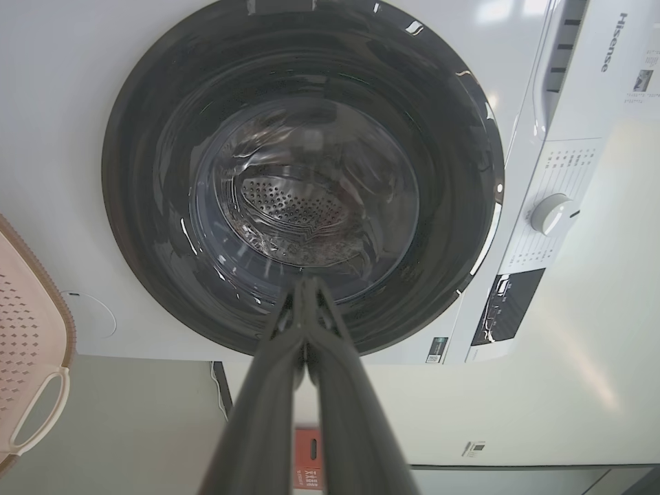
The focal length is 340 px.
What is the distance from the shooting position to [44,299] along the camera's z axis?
1.354 ft

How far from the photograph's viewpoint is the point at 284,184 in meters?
0.454

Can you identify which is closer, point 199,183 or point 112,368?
point 199,183

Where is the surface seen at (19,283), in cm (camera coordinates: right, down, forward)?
(-39.4, 4.6, 39.0)

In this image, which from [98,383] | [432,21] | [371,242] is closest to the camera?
[432,21]

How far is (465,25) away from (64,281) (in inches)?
25.29

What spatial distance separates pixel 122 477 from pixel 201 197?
0.803m

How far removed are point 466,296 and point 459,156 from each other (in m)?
0.237

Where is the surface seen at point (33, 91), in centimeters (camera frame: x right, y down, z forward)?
(-34.5, -18.1, 35.1)

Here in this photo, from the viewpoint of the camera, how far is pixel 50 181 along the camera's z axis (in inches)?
16.09

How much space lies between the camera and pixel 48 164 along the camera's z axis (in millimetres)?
397

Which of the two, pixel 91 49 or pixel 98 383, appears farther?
pixel 98 383

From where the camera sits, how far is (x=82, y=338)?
0.574 m

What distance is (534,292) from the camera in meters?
0.527

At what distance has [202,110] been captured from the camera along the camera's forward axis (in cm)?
36.1

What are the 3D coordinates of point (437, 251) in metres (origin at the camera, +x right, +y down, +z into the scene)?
(0.139, 0.005, 0.446)

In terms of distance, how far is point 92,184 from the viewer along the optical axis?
0.412 metres

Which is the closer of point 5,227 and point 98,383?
point 5,227

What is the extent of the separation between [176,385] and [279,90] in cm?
102.2

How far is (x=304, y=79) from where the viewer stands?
349 mm

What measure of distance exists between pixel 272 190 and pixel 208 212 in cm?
9.2

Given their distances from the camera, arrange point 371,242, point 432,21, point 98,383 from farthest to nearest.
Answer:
point 98,383
point 371,242
point 432,21
